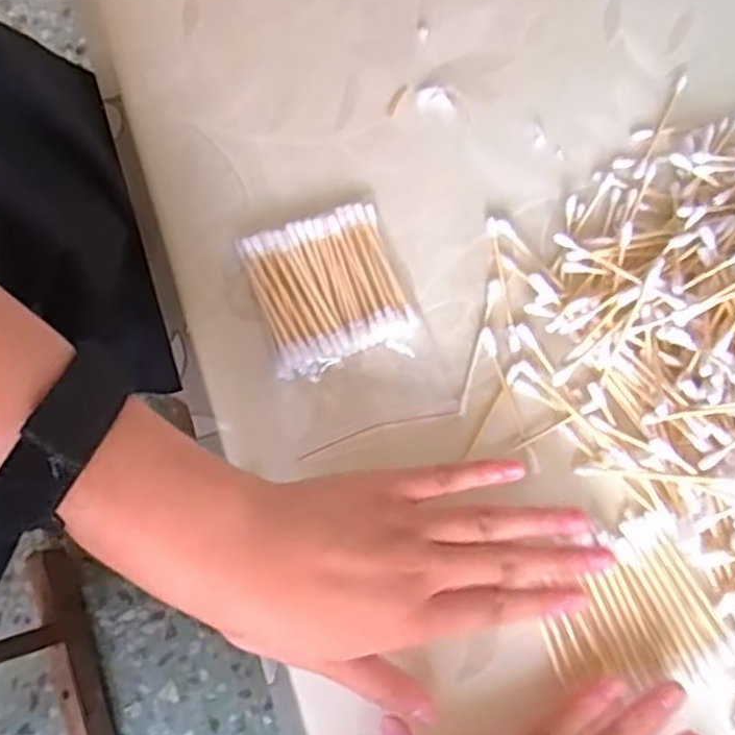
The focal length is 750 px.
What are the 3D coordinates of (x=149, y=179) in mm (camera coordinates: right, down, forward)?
(-111, -96, 379)

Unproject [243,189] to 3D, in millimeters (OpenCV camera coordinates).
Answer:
(-64, -92, 385)

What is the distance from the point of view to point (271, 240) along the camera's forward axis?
358mm

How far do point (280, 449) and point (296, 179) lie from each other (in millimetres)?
142

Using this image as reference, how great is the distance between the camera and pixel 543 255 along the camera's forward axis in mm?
371

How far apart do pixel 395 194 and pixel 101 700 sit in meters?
0.543

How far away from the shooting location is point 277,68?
1.315 ft

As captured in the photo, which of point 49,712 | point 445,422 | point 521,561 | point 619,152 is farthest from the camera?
point 49,712

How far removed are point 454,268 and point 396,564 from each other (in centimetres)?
15.2

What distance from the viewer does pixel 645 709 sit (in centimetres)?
30.3

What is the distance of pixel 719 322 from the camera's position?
33.5cm

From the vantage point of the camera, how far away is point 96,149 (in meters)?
0.359

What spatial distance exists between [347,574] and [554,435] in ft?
0.412

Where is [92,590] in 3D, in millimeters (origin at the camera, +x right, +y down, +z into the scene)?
(-262, 212, 724)

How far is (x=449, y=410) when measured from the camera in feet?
1.136

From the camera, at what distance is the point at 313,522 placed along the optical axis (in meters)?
0.275

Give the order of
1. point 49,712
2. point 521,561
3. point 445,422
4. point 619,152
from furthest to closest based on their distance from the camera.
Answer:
point 49,712
point 619,152
point 445,422
point 521,561

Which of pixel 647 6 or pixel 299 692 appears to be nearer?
pixel 299 692

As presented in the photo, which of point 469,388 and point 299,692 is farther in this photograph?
point 469,388

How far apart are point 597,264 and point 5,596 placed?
63.3 cm

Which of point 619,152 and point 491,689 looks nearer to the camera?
point 491,689

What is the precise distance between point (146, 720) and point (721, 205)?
2.082 feet

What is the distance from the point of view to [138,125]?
390 mm
